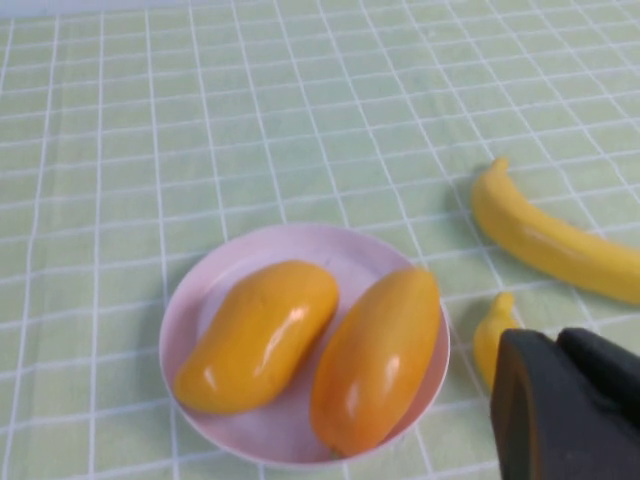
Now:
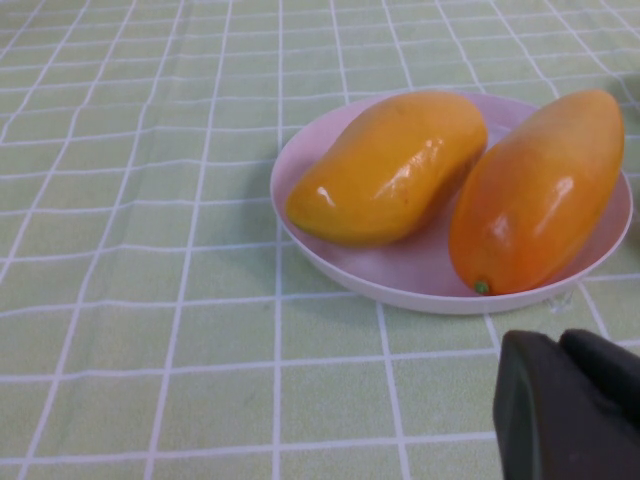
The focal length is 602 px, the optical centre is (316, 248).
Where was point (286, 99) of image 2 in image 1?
[167, 220]
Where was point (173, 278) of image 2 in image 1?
[82, 451]
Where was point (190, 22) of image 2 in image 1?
[62, 115]
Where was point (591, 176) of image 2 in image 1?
[411, 359]
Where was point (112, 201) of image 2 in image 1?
[15, 365]
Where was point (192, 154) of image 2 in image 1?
[84, 299]
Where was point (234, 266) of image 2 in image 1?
[135, 431]
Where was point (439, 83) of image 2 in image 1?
[303, 193]
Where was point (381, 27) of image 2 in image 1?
[250, 119]
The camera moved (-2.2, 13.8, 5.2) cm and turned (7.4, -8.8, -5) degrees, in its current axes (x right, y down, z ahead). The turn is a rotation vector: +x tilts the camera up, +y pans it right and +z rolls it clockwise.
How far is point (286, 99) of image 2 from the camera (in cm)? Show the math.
Match in image 1: (167, 220)
Lens distortion: small
Corrected for the turn = (167, 220) rotated by (-7.4, 8.8, 5) degrees = (262, 289)
Disparity in y = 289 - 99 = 190 px
Pixels from centre = 289 - 248 = 41 px
Depth = (focal length · move down - pixels from centre · move ahead) / disparity = (602 · 13.8 - 41 · 5.2) / 190 = (8307.6 - 213.2) / 190 = 8094.4 / 190 = 42.6 cm
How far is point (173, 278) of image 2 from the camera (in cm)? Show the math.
Match in image 1: (82, 451)
Lens distortion: small
Corrected for the turn = (82, 451) rotated by (-7.4, 8.8, 5) degrees = (154, 512)
Disparity in y = 512 - 278 = 234 px
Pixels from centre = 512 - 248 = 264 px
Depth = (focal length · move down - pixels from centre · move ahead) / disparity = (602 · 13.8 - 264 · 5.2) / 234 = (8307.6 - 1372.8) / 234 = 6934.8 / 234 = 29.6 cm
